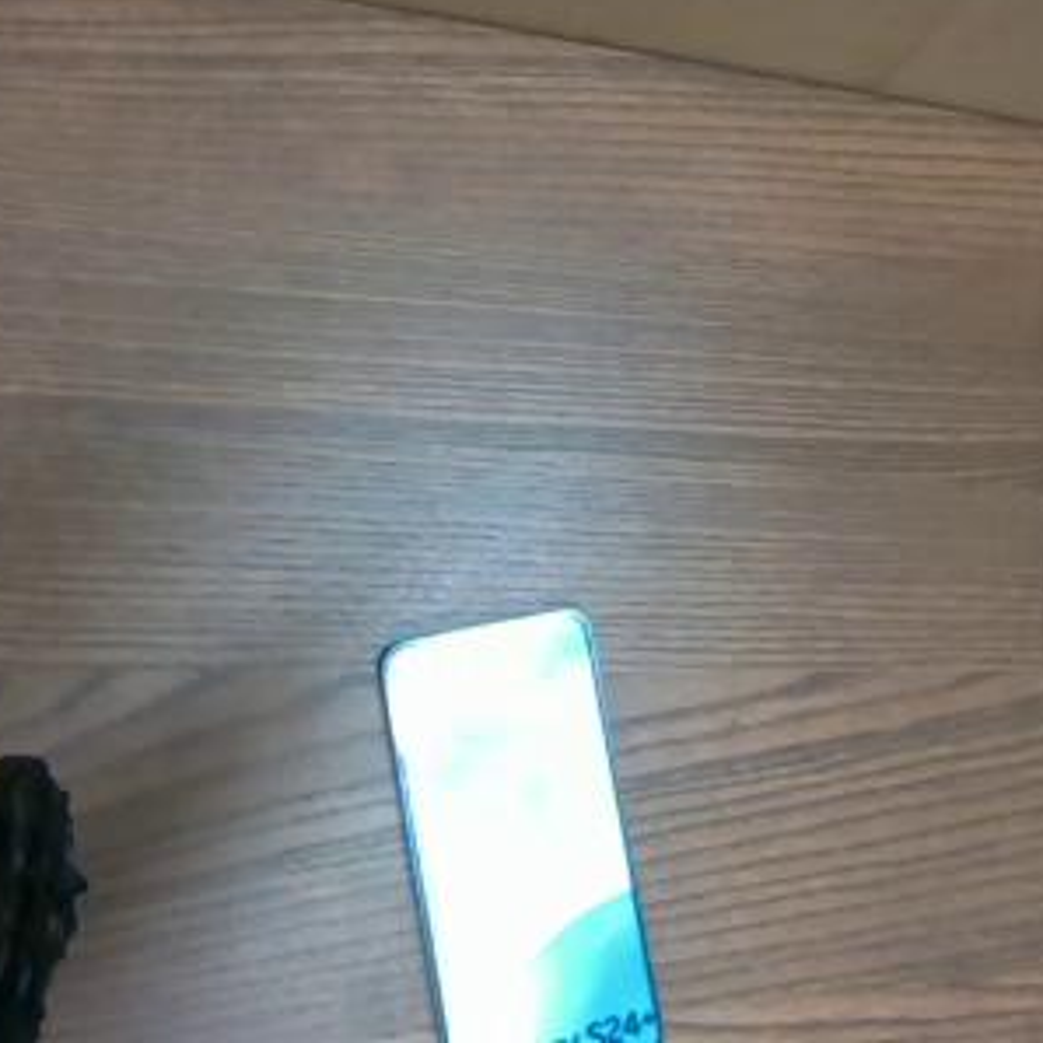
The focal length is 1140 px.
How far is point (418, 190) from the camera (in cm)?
43.8
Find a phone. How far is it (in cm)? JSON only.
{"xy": [537, 939], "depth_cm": 38.9}
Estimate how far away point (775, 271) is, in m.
0.482
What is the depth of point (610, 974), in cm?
39.4
